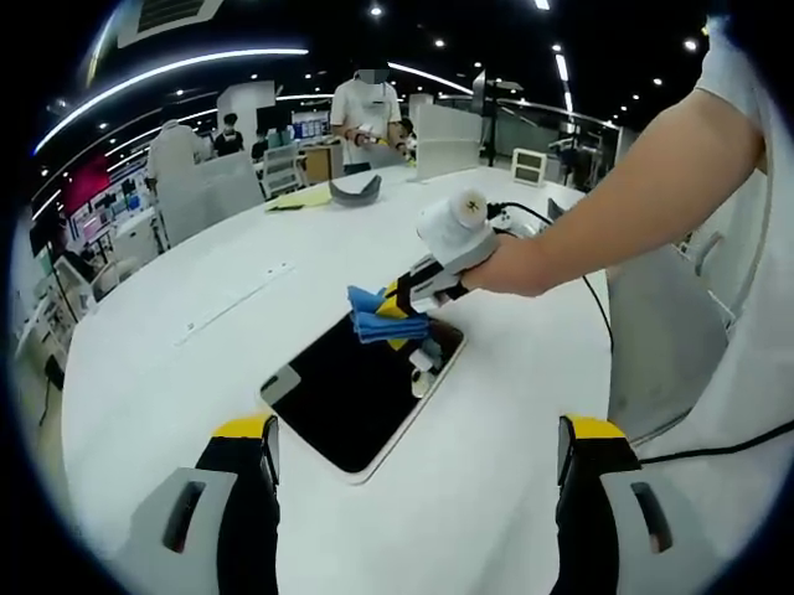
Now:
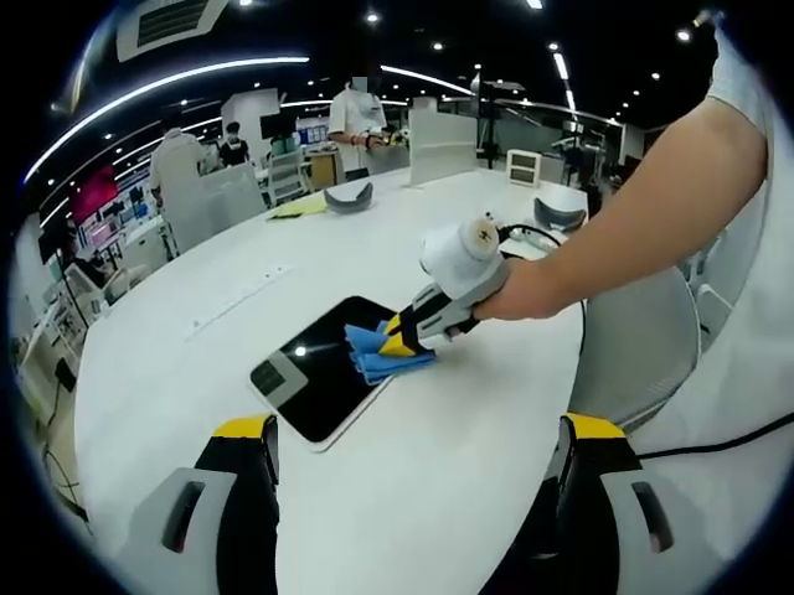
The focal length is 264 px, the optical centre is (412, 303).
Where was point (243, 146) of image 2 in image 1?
[238, 138]
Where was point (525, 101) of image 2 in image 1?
[522, 101]
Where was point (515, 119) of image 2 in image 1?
[512, 119]
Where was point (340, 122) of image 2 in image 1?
[339, 115]
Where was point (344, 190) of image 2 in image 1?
[349, 182]
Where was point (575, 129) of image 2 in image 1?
[572, 130]
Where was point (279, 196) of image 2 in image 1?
[274, 189]
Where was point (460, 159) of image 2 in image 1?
[464, 155]
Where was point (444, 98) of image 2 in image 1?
[441, 96]
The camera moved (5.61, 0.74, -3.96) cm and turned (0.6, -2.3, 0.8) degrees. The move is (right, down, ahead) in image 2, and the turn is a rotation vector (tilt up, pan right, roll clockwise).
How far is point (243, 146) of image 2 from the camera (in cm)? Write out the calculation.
In image 1: (238, 138)
Lens distortion: too large to triangulate
Depth ≈ 288.2 cm
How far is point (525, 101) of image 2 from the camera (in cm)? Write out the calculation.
In image 1: (522, 101)
Lens distortion: too large to triangulate
Depth ≈ 414.0 cm
